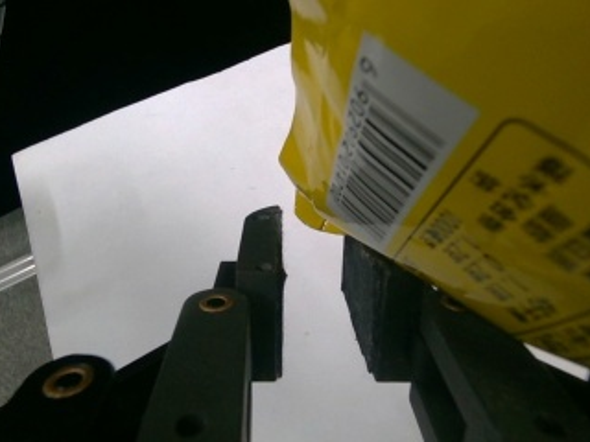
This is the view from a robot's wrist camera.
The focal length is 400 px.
pixel (397, 168) camera range (centimeters) = 7
depth at pixel (165, 220) (centimeters) = 29
lens-to-pixel (373, 220) distance (centimeters) = 9
3D dist pixel (192, 126) to pixel (531, 424) (centimeters) = 35
3D dist pixel (165, 220) to pixel (78, 249) (centimeters) = 6
pixel (192, 126) to pixel (78, 249) depth separation (centimeters) = 8
pixel (531, 424) distance from lens (centimeters) = 5
